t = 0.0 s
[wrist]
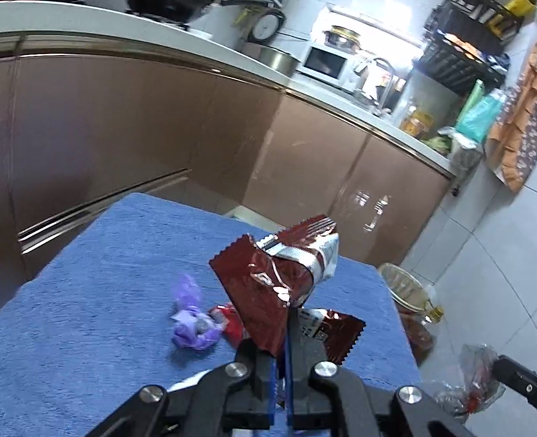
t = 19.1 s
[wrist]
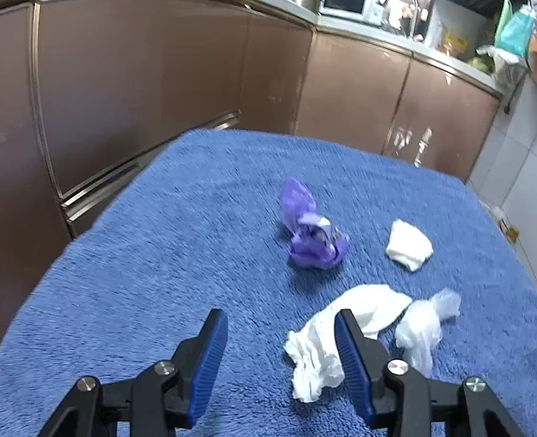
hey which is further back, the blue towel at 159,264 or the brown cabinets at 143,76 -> The brown cabinets.
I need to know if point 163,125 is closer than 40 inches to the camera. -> Yes.
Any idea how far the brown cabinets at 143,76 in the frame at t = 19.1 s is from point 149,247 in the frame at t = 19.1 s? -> 13.1 inches.
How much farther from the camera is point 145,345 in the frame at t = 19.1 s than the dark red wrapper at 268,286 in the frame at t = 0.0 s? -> 2.4 inches.
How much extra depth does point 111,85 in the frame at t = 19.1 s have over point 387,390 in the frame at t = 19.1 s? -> 10.8 inches.
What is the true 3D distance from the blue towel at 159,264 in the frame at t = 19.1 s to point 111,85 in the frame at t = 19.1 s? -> 12.4 inches.
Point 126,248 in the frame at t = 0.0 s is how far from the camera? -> 15.1 inches.
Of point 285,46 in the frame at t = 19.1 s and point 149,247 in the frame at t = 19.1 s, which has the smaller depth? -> Point 149,247 in the frame at t = 19.1 s.
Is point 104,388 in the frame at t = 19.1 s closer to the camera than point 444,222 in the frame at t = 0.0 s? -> Yes.
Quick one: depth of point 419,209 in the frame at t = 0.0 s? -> 46.1 inches.
